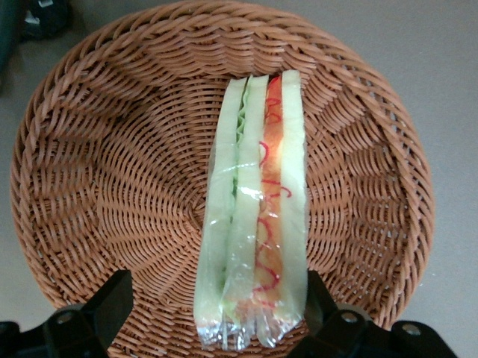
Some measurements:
the reddish-brown wicker basket at pixel (113, 165) left/right of gripper:
left
fingertip line-up move for the sandwich at pixel (254, 209):
right 19 millimetres, up 42 millimetres
Image-frame vertical shift to point the gripper at the reddish-brown wicker basket at pixel (113, 165):
up
fingertip approach offset of the reddish-brown wicker basket at pixel (113, 165):
84 millimetres
